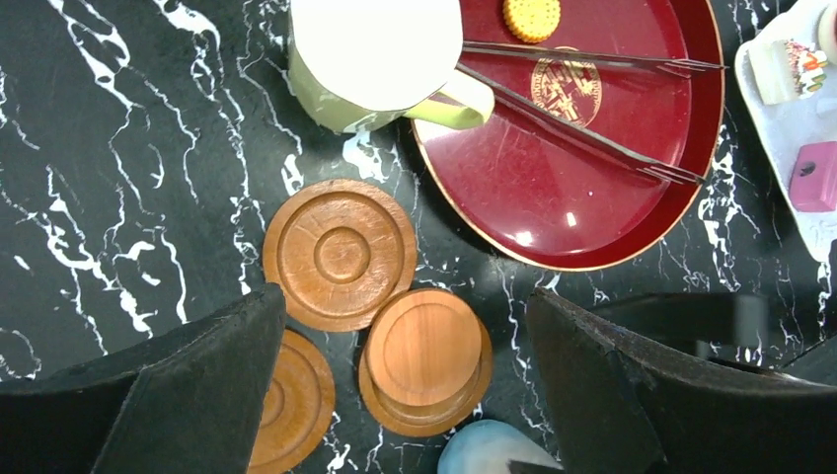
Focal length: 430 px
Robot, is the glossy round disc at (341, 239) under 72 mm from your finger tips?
no

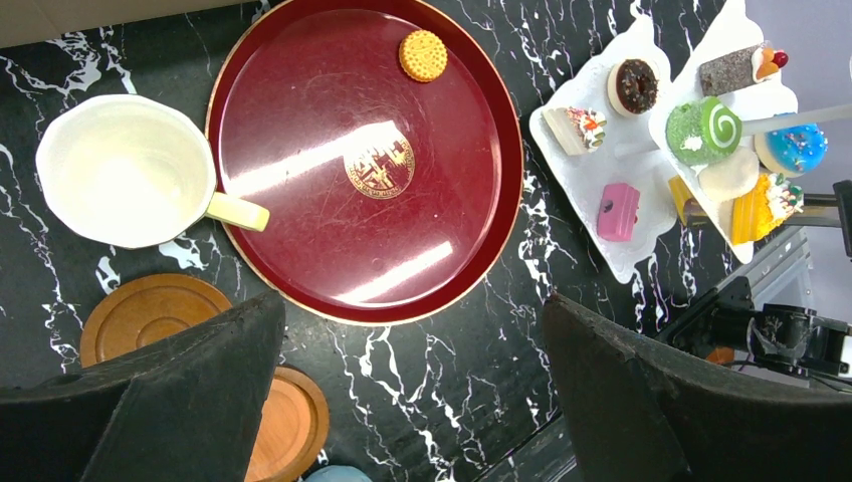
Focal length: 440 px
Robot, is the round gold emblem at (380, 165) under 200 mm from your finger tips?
no

